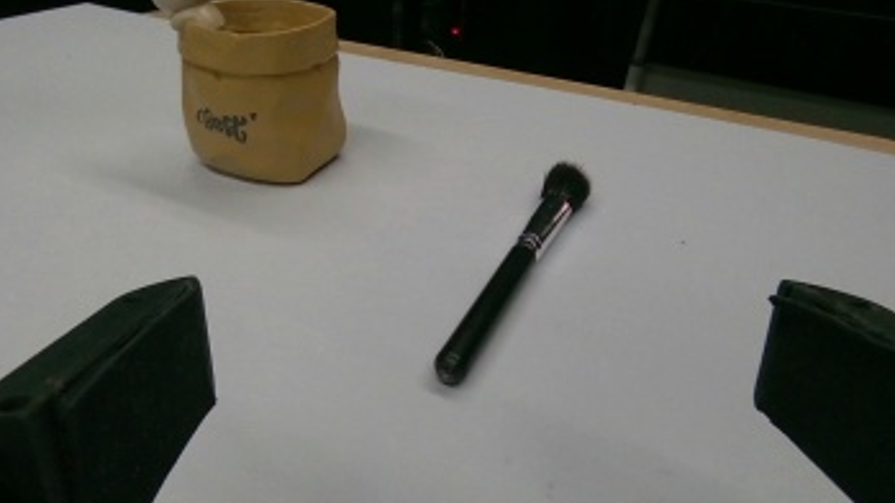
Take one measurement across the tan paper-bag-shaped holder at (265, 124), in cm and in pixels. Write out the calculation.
Real size ~ 7.7 cm
Opposite edges: (182, 93), (336, 86)
Size in the image = sqrt((336 - 182)**2 + (93 - 86)**2) = 154 px
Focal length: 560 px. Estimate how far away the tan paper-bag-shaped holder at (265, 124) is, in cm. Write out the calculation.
Depth = focal length * real size / size in the image = 560 * 7.7 / 154 = 28.0 cm
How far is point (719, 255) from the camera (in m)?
0.247
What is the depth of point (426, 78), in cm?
44.3
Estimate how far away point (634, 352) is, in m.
0.197
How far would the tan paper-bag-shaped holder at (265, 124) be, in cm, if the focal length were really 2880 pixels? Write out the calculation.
Depth = focal length * real size / size in the image = 2880 * 7.7 / 154 = 144.0 cm
